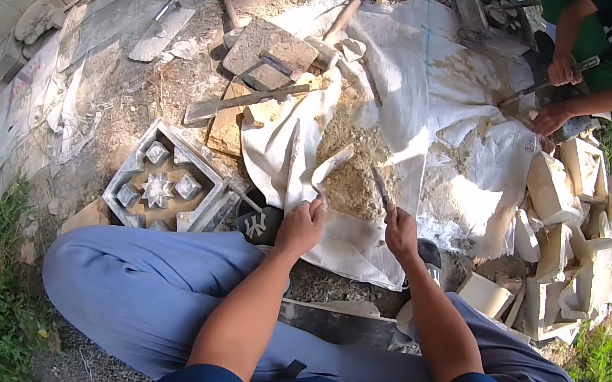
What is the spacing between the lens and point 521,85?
26.29 inches

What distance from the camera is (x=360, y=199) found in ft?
2.136

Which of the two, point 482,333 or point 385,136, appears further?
point 385,136

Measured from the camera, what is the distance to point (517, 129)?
0.666m

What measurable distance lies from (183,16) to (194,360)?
3.022 ft

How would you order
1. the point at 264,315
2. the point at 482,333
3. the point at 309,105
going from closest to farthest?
the point at 264,315, the point at 482,333, the point at 309,105

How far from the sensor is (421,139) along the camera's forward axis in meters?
0.657

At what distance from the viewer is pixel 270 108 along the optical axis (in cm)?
64.2

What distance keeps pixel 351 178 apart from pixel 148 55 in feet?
2.348

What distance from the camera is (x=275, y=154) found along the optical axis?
2.059 feet

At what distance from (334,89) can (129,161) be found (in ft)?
1.731

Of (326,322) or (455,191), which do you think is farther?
(455,191)

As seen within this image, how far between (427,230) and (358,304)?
257mm

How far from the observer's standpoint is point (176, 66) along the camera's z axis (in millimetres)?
683

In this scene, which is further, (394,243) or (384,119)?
(384,119)

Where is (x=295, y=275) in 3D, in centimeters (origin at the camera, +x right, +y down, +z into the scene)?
(-2.4, 20.2, 64.1)

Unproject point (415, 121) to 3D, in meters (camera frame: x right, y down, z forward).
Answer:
(0.277, -0.184, 0.657)

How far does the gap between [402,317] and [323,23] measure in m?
0.813

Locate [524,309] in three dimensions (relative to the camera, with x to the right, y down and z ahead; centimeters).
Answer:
(70.4, 35.9, 62.2)

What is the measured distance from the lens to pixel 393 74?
0.659 meters

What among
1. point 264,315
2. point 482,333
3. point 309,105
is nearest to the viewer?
point 264,315

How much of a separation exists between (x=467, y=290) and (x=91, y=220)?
3.482 ft

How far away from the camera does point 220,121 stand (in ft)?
2.145
